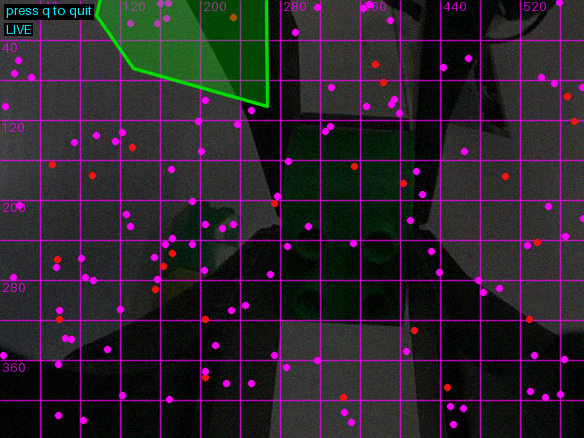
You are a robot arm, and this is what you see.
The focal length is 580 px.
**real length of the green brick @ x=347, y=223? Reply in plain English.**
The maximum extent of the green brick @ x=347, y=223 is roughly 5.0 cm.

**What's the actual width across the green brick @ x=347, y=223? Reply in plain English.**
The green brick @ x=347, y=223 is roughly 3.1 cm across.

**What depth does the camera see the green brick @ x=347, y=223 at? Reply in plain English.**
The green brick @ x=347, y=223 is at a depth of 14.1 cm.

